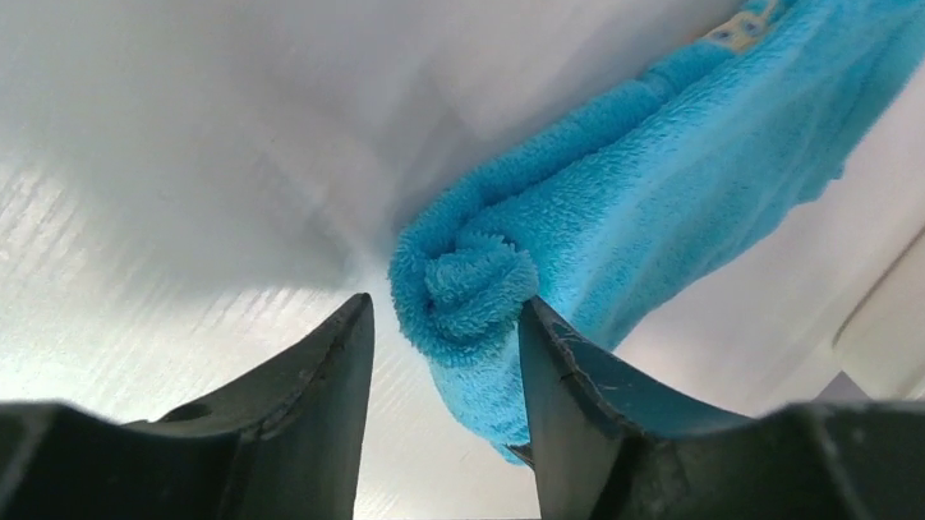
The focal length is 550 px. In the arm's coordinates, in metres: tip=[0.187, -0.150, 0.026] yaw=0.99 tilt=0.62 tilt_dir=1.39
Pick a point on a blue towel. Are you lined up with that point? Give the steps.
Blue towel: at (593, 220)
Where the gripper would land if it went straight down: (445, 306)
Error right in the picture ≈ 0.044 m
Error up in the picture ≈ 0.017 m
Picture right, in the arm's axes = (cos(yaw), sin(yaw)) = (cos(0.99), sin(0.99)) = (0.549, 0.836)
Picture up, in the arm's axes = (-sin(yaw), cos(yaw)) = (-0.836, 0.549)
Move = error right × picture right + error up × picture up = 0.044 × (0.549, 0.836) + 0.017 × (-0.836, 0.549) = (0.010, 0.046) m
Target = tip + move = (0.187, -0.150) + (0.010, 0.046) = (0.197, -0.104) m
Length of the move = √(0.010² + 0.046²) = 0.047 m
Lined up (within 0.02 m)? 0.047 ≥ 0.02, so no
